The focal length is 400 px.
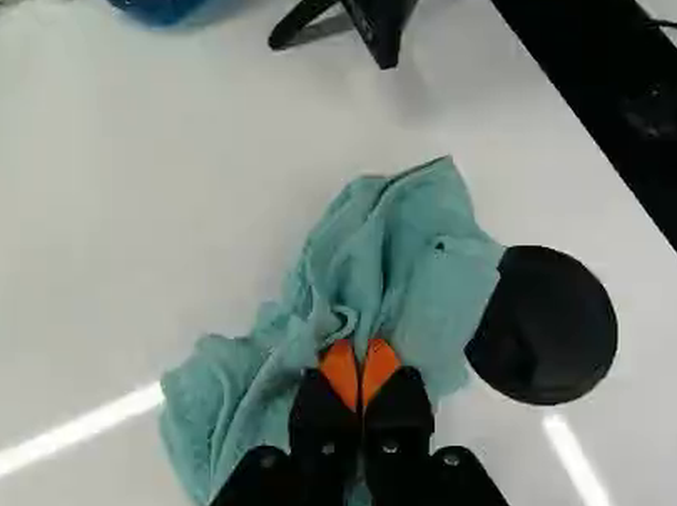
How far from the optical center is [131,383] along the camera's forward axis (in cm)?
22.0

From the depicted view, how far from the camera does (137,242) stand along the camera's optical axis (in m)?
0.248

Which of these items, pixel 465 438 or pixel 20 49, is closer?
pixel 465 438

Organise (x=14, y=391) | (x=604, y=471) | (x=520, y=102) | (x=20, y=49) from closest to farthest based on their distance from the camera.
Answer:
(x=604, y=471)
(x=14, y=391)
(x=520, y=102)
(x=20, y=49)

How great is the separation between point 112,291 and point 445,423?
0.204 m

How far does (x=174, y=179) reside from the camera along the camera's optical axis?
10.28 inches

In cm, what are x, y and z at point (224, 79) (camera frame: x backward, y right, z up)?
(-28.4, -7.6, 11.6)

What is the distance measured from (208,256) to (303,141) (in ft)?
0.312

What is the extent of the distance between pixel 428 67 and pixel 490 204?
10.7 centimetres

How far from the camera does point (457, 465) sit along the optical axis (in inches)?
4.50

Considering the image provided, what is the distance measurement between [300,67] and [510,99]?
0.468 feet

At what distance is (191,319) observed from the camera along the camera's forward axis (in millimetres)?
230

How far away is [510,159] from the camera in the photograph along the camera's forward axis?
0.834ft

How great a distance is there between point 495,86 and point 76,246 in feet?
0.936

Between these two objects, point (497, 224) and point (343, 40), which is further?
point (343, 40)

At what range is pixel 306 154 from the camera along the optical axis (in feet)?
0.862

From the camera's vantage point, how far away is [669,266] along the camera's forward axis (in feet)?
0.742

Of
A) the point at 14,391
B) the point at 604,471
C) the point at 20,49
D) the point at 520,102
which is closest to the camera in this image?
the point at 604,471

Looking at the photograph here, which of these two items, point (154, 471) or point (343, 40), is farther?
point (343, 40)

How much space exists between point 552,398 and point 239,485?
0.561ft

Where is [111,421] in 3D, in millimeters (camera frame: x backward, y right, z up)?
(-214, -123, -91)

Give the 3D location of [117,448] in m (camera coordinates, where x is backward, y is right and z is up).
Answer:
(-0.209, -0.117, -0.104)

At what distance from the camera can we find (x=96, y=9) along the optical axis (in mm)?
311
